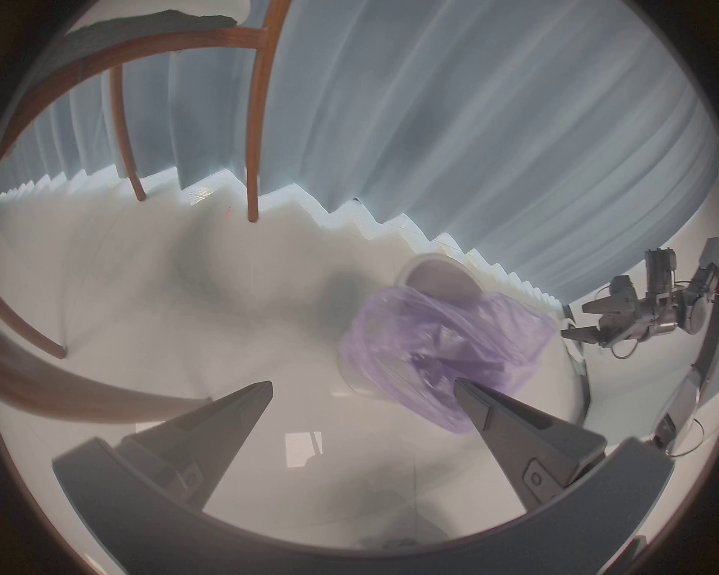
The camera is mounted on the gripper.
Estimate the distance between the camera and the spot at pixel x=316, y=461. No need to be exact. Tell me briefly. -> The spot at pixel x=316, y=461 sits 279 mm from the camera.
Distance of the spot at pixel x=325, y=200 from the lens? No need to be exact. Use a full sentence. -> Relative to the camera, the spot at pixel x=325, y=200 sits at a depth of 470 mm.
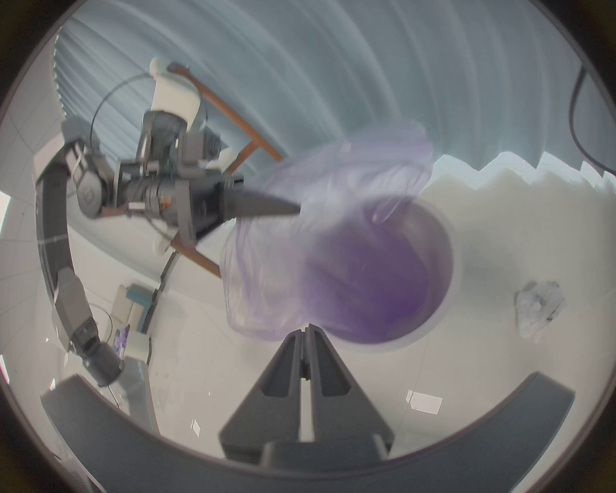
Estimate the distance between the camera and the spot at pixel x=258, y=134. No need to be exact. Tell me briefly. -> The spot at pixel x=258, y=134 sits 434 mm from the camera.
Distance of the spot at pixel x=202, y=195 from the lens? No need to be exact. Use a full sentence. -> Relative to the camera, the spot at pixel x=202, y=195 sits at a depth of 119 mm.
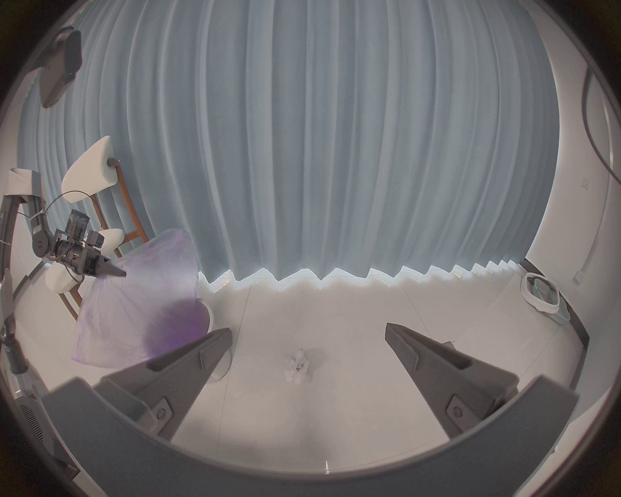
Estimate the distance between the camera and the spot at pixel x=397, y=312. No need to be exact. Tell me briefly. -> The spot at pixel x=397, y=312 sits 667 mm from the camera.
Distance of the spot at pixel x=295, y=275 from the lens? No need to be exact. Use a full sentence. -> Relative to the camera, the spot at pixel x=295, y=275 sits at a depth of 894 mm.
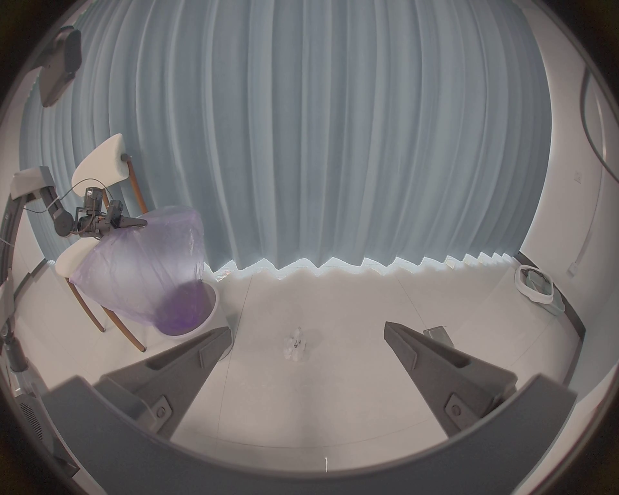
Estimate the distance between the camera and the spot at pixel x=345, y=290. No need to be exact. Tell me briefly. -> The spot at pixel x=345, y=290 sits 783 mm from the camera.
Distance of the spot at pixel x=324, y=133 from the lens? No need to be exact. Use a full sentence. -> Relative to the camera, the spot at pixel x=324, y=133 sits at a depth of 530 mm.
